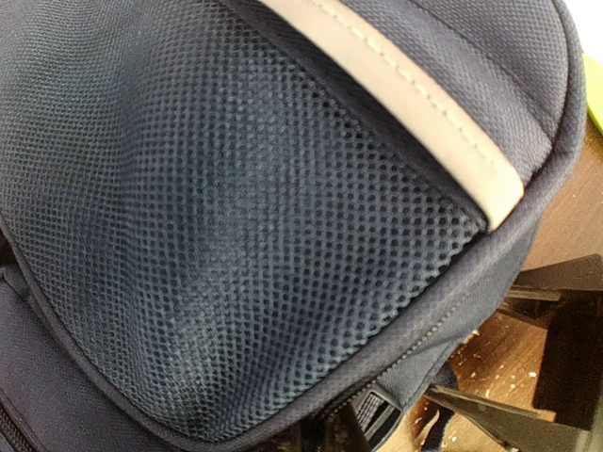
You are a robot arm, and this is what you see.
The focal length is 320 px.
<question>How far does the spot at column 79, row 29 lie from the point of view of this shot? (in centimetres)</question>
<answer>approx. 6.4 cm</answer>
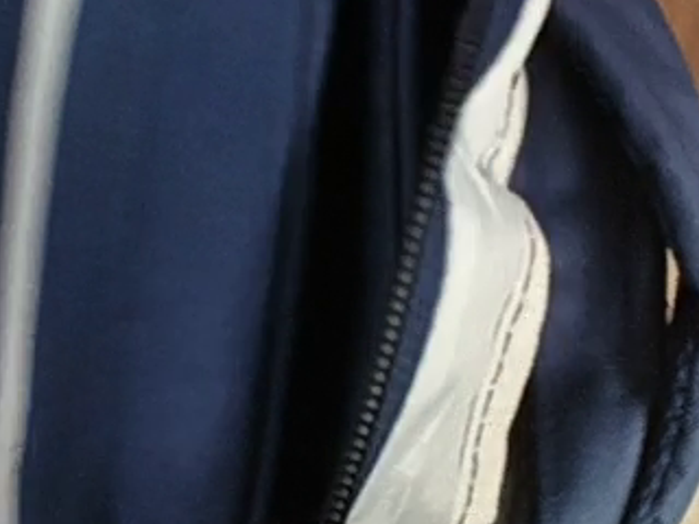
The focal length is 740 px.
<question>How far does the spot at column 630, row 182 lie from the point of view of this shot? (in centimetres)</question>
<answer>approx. 13.5 cm</answer>
